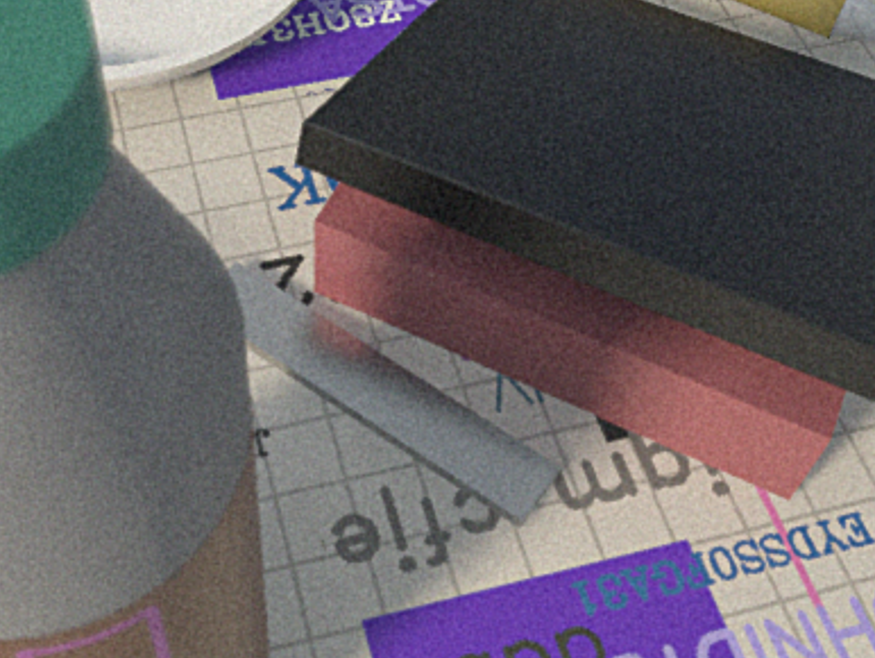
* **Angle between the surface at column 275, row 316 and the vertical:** 90 deg
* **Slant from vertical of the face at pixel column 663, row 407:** 0 deg
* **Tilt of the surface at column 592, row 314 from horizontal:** 0 deg
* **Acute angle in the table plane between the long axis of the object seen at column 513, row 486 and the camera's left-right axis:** 34 deg
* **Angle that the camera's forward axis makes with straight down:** 33 deg
